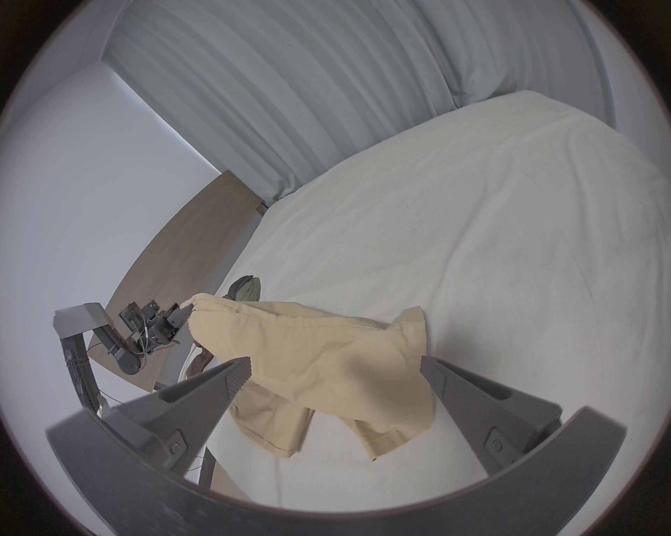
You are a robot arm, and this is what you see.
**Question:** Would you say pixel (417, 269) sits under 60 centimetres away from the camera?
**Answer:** yes

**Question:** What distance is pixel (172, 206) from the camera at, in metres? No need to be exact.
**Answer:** Its depth is about 0.89 metres.

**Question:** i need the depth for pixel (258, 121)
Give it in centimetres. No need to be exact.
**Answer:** That's 91 centimetres.

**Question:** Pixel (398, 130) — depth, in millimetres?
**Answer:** The camera is 858 millimetres from pixel (398, 130).

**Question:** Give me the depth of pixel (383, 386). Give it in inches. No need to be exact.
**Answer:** I'd say 6 inches.

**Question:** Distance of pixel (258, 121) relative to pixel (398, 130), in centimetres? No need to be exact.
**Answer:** Approximately 87 centimetres.

